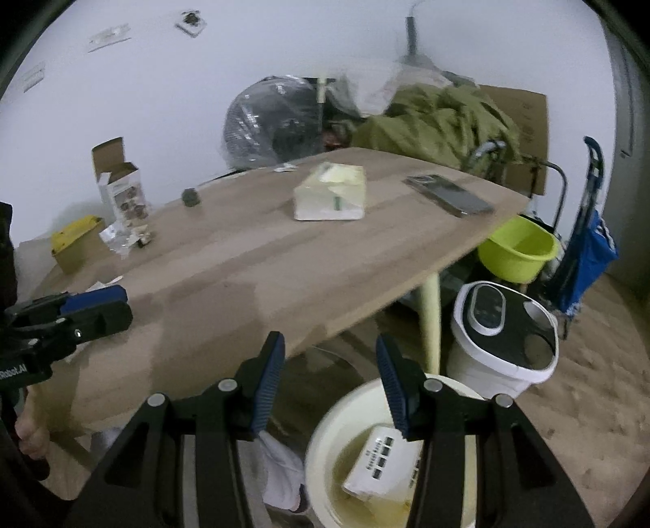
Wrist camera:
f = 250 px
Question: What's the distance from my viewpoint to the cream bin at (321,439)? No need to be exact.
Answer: 9 inches

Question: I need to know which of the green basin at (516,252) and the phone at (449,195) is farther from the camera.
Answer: the green basin

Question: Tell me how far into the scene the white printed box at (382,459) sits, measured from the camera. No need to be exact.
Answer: 11 inches

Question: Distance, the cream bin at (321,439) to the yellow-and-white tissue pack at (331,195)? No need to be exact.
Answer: 12 inches

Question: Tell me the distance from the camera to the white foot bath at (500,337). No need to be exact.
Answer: 23 inches

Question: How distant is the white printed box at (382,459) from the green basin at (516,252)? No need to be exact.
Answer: 34 inches

